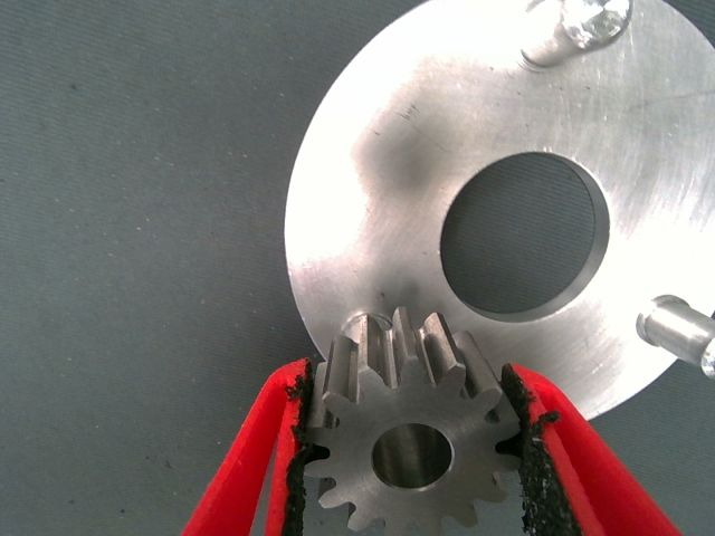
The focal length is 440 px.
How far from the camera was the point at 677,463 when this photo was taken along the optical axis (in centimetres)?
15.9

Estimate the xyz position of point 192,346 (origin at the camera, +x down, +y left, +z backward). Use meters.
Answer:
(0.023, 0.053, -0.134)

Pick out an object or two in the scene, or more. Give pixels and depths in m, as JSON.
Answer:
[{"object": "pins", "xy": [677, 327], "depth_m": 0.120}]

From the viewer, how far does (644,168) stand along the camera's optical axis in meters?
0.12

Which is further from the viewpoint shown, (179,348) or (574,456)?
(179,348)

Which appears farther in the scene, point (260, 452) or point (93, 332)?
point (93, 332)

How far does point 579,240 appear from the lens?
0.13 metres

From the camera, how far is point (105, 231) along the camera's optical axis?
0.403 feet

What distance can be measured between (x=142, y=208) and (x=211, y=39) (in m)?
0.05

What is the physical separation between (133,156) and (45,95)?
2.6 cm

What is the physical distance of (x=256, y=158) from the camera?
0.12 m

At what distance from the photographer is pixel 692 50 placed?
111 millimetres

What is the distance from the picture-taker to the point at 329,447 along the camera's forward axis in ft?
0.26

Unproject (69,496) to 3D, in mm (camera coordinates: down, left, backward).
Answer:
(76, 101, -146)

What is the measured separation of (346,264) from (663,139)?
0.09m

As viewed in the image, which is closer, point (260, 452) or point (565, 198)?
point (260, 452)

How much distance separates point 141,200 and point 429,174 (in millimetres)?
80

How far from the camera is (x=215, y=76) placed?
0.11 metres
